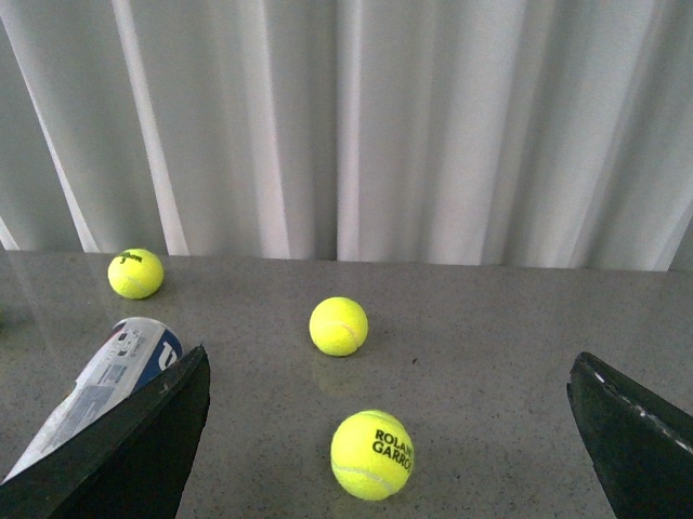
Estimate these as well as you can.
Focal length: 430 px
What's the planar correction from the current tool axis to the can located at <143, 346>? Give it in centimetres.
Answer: 20.9 left, 21.1 down
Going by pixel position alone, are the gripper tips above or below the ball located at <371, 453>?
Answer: Above
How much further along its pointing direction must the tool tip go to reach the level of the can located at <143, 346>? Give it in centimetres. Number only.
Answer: 24.8
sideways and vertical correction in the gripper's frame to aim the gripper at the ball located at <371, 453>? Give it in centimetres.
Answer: 1.1 right, 22.3 down
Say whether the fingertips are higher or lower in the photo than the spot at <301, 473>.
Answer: Higher
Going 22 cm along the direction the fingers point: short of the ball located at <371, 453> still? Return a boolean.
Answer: False
